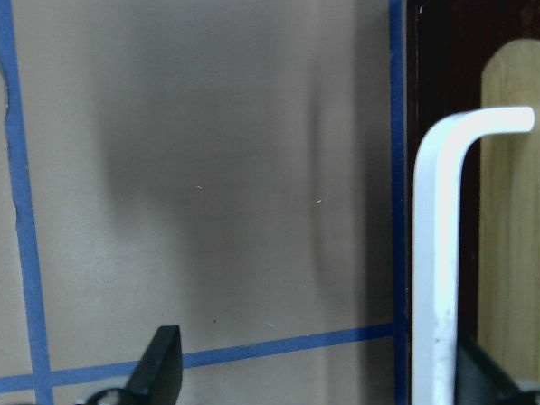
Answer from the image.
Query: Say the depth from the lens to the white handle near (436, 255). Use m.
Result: about 0.135 m
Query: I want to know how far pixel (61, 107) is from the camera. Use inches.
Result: about 9.7 in
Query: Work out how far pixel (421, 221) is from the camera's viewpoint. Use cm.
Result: about 14.2 cm
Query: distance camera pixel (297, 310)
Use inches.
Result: about 11.6 in
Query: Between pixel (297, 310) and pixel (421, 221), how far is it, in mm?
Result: about 170 mm
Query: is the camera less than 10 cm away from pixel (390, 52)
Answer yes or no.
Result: no
